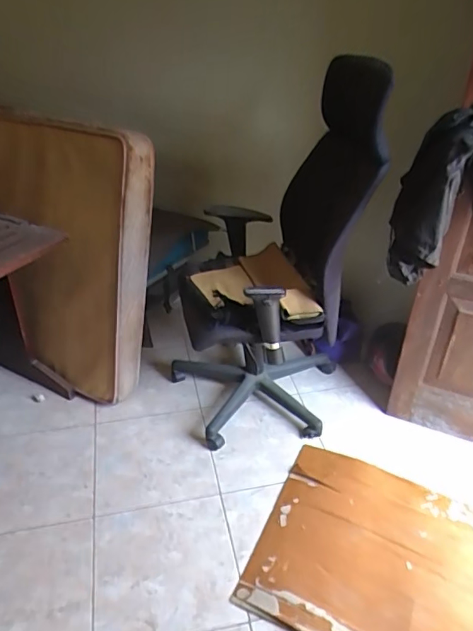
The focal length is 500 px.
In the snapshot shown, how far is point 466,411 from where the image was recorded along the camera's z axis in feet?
5.947

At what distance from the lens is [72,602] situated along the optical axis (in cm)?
135.9

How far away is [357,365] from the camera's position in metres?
2.165

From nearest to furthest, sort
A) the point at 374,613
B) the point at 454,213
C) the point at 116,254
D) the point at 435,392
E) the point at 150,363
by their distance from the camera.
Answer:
the point at 374,613 → the point at 454,213 → the point at 116,254 → the point at 435,392 → the point at 150,363

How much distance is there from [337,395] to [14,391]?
4.300ft

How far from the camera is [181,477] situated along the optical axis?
1.723 meters

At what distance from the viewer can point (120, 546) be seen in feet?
4.930

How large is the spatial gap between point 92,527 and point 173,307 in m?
1.161

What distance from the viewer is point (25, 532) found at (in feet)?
5.049

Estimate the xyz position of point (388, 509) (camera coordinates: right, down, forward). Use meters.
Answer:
(0.482, 0.617, 1.600)

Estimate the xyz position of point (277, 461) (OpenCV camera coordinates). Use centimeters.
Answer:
(14.6, 51.5, 177.5)

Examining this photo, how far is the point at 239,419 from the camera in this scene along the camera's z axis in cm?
195.1

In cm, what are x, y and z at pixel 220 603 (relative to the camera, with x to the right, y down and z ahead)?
(-4.4, 79.6, 139.0)

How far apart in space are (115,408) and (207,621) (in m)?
0.872

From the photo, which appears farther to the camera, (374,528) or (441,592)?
(374,528)

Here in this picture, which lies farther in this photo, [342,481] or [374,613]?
[342,481]

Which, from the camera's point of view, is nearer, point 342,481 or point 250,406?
point 342,481

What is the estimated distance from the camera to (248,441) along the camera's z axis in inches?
73.09

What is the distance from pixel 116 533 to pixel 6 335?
3.413 feet

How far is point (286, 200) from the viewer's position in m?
1.955

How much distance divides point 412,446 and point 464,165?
1.031 meters

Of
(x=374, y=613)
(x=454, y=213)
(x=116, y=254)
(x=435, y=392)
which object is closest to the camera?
(x=374, y=613)

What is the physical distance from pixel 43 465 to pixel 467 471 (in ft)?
5.000
